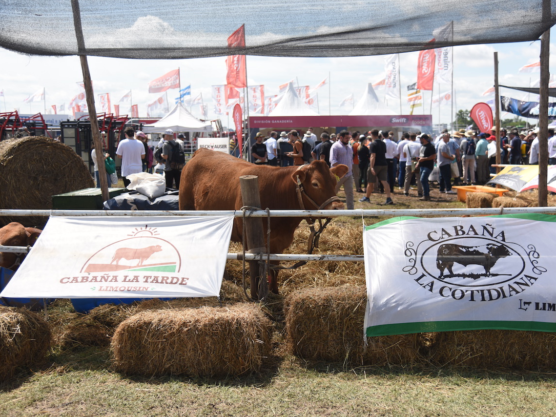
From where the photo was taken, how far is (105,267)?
3672mm

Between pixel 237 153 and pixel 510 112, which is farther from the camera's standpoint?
pixel 237 153

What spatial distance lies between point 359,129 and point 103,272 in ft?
91.8

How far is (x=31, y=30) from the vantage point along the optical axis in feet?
13.5

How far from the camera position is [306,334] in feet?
11.5

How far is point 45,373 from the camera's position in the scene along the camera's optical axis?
3384 mm

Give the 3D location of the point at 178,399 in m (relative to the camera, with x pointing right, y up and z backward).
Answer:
(-0.62, -1.20, -2.97)

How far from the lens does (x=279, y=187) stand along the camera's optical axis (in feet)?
16.0

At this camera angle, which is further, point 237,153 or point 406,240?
point 237,153

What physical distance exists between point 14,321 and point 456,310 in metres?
3.13

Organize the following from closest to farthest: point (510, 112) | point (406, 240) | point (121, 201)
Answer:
point (406, 240) < point (121, 201) < point (510, 112)

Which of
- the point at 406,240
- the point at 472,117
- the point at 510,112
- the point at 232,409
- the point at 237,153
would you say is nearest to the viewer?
the point at 232,409

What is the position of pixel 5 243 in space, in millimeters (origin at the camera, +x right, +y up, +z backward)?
(-2563, -328, -4498)

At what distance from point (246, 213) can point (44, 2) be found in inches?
96.2

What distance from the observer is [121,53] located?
14.3 feet

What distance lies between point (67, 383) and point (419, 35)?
3.89m

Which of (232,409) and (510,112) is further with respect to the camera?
(510,112)

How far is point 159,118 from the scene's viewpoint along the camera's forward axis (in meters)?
34.4

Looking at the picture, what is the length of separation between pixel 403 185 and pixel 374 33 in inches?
461

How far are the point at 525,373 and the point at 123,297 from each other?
2.89m

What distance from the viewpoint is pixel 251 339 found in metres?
3.25

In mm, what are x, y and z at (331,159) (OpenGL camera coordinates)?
(1212, 1096, -10626)

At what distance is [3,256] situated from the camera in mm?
4538
